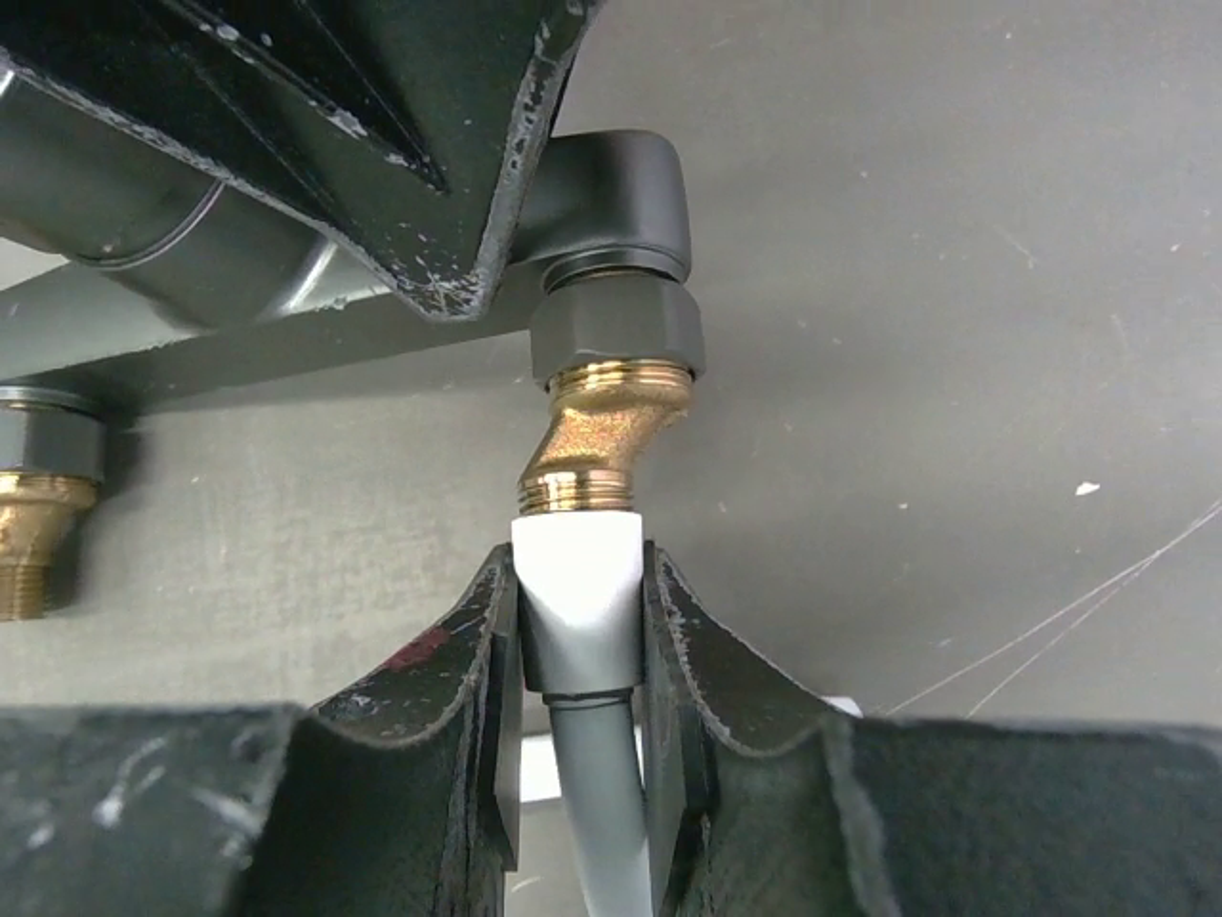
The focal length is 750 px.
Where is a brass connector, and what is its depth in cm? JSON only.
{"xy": [613, 405], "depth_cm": 12.5}
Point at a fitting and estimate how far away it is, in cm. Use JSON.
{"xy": [48, 440], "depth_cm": 17.3}
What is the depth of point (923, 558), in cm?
19.8
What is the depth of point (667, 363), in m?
0.127
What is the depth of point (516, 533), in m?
0.124
